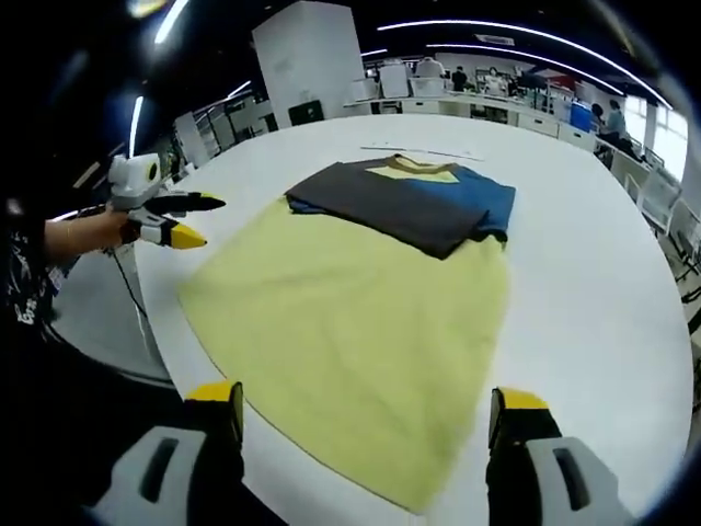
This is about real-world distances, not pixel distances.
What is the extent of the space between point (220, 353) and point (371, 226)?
20.7cm

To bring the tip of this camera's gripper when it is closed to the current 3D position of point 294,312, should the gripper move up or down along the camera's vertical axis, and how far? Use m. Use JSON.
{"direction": "up", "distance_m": 0.028}

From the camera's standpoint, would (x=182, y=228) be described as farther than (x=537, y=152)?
No

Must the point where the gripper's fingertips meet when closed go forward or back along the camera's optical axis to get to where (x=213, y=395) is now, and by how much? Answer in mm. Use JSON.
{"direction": "back", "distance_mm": 48}

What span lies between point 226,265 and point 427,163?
1.208 ft

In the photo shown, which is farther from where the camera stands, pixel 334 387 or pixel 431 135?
pixel 431 135

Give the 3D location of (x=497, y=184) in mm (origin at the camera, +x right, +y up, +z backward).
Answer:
(207, 148, -285)

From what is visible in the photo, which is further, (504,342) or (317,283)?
(317,283)

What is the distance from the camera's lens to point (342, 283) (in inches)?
8.18

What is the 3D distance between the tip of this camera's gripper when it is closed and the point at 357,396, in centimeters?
2.6

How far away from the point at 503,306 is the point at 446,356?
0.219ft

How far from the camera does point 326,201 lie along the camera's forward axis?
311 mm

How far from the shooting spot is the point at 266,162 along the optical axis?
615mm

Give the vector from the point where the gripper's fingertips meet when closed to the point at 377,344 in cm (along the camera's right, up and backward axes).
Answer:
(0.0, 1.0, -3.4)

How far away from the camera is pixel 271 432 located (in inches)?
4.99

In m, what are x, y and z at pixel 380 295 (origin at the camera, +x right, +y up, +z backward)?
(0.015, -0.011, -0.191)

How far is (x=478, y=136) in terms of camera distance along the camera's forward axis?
0.506 metres

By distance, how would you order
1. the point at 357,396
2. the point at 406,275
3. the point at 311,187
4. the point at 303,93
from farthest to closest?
the point at 303,93
the point at 311,187
the point at 406,275
the point at 357,396

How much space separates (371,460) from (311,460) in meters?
0.039

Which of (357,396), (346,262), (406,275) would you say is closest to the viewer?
(357,396)

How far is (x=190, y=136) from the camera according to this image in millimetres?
3576

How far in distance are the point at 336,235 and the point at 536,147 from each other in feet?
2.138

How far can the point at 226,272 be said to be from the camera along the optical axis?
0.256 metres

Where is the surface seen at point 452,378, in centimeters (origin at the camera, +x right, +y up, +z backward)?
(5.9, -6.3, -13.4)

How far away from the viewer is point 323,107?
217.5 cm

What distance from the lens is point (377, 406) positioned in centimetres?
13.2

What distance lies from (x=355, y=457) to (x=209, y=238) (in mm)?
393
